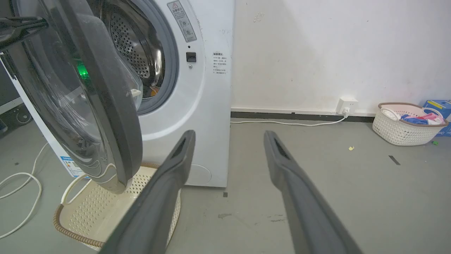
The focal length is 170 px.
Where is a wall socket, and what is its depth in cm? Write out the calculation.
Position in the image: (346, 101)
Edge pixels: (338, 103), (355, 108)
Size in the image = √((355 - 338)² + (108 - 103)²) = 18 px
Physical size ≈ 10.5 cm
Distance from the camera = focal length · physical size / size in the image = 170 · 10.5 / 18 = 99.2 cm
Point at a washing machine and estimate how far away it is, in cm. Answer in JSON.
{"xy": [162, 92], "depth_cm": 44.9}
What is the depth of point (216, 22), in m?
0.343
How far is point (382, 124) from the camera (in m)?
0.910
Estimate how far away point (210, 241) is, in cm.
50.9
